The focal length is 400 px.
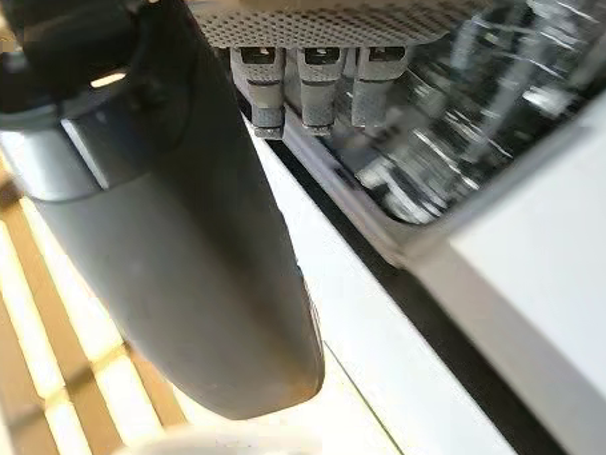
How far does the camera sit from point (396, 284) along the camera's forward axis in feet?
1.075

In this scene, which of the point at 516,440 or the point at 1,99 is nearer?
the point at 1,99

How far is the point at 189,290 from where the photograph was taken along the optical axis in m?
0.070

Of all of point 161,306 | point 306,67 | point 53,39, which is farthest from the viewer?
point 306,67

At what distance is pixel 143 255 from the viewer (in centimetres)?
6.3

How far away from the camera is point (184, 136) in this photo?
0.056m

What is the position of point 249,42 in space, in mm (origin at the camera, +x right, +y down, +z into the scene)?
(-12, -42, 89)

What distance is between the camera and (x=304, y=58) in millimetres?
140

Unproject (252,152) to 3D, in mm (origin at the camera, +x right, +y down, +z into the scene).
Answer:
(-9, -13, 71)

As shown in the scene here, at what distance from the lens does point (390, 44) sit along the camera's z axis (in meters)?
0.092

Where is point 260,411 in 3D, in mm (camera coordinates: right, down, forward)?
(-11, 47, 107)

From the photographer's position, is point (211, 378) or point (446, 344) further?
point (446, 344)

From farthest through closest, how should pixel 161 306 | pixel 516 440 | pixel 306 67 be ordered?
pixel 516 440 → pixel 306 67 → pixel 161 306

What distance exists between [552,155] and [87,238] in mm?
387

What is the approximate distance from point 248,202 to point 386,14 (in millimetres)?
45

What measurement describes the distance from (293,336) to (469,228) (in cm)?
28.2

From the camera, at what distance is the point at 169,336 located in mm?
78

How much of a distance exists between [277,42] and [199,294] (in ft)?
0.194

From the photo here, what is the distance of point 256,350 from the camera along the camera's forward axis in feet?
0.286

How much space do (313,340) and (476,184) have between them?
0.321 metres

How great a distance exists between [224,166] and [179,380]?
5.4cm

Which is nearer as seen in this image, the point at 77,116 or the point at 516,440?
the point at 77,116

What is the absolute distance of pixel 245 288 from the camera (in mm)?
75
